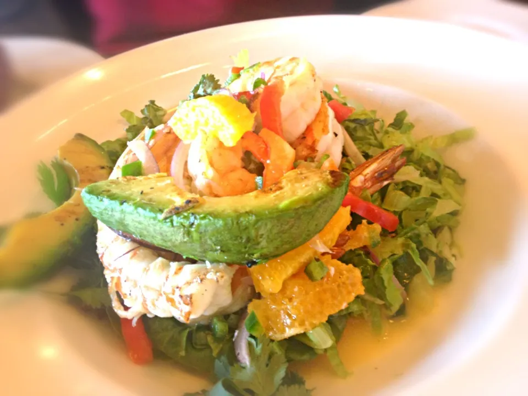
- Which of the spot at (59, 106) or the spot at (384, 313) is the shorter distance from the camera?
- the spot at (384, 313)
- Give me the depth of the sliced white onion at pixel (242, 342). Say it as you would aloud.
- twenty-five centimetres
- Estimate the camera's range to the green herb garnish at pixel (55, 182). Say it as you would aloud.
- thirty-one centimetres
- distance from camera to the avocado wedge at pixel (220, 215)? Say it as you would aloud.
- twenty-one centimetres
- From the camera, how far is the orange segment at pixel (308, 300)? Say it as you would aloud.
- twenty-four centimetres
- Measure the straight-line distance from the green herb garnish at pixel (55, 182) to the orange segment at pixel (308, 300). Say it as you would aloud.
- fifteen centimetres
- Report the depth value at the spot at (98, 102). Say it as you would aloud.
- thirty-five centimetres
- please estimate depth for the spot at (435, 258)
Say it as you would aloud.
- twenty-eight centimetres
